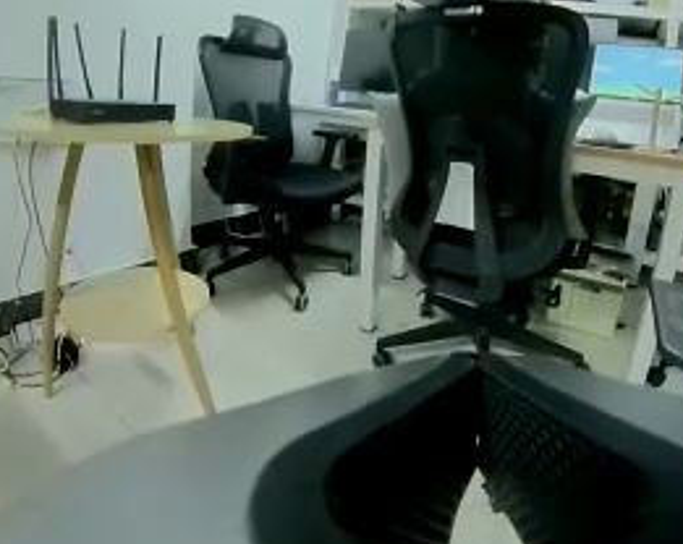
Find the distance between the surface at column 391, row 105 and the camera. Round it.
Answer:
39 in
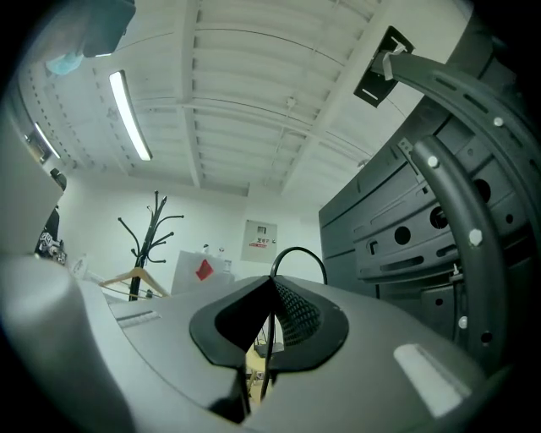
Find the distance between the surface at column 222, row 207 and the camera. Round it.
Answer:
79 in
